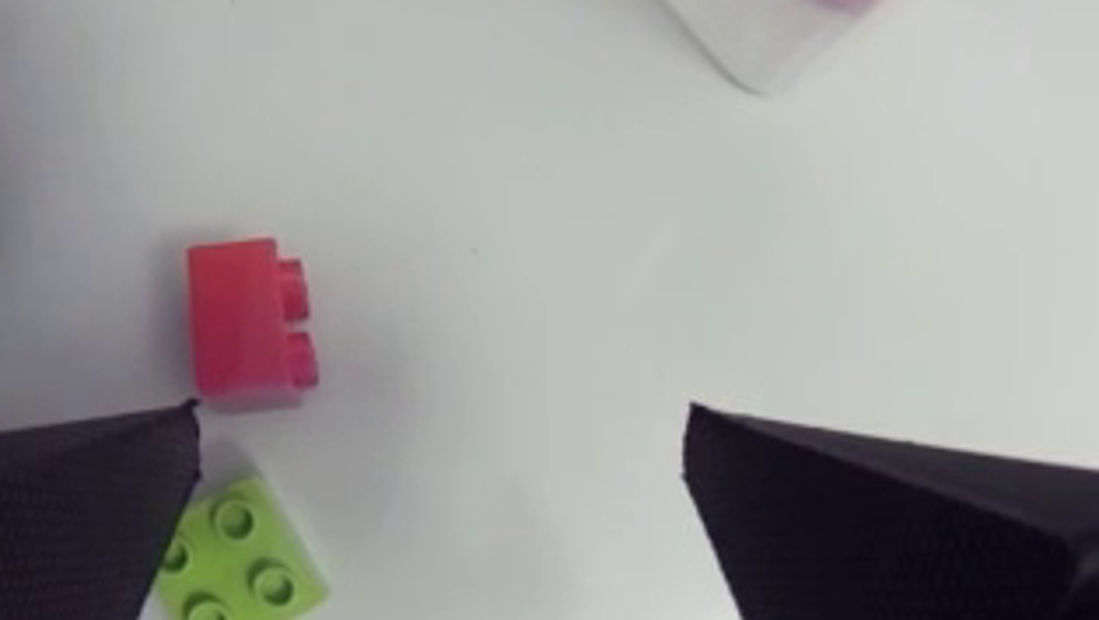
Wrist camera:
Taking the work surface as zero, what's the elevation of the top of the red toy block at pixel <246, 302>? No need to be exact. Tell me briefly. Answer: It reaches 3 cm.
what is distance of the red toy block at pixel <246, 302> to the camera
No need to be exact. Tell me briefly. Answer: 16 cm from the camera.
